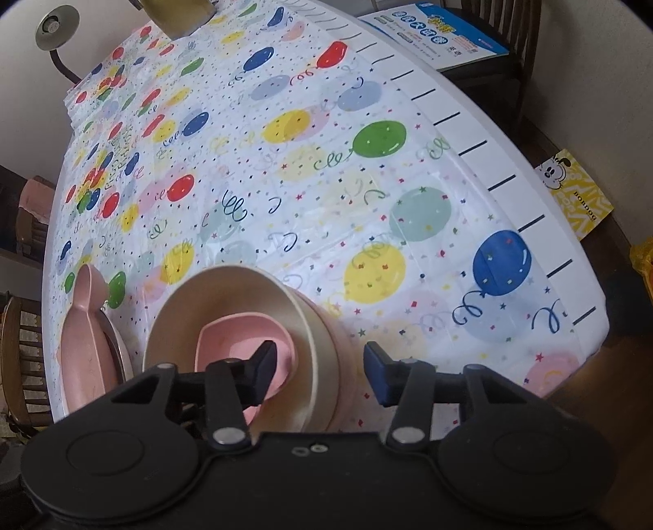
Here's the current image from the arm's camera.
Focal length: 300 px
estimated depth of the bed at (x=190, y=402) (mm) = Not in frame.
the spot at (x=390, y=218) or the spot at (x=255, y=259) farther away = spot at (x=255, y=259)
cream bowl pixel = (x=229, y=301)
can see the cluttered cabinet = No.
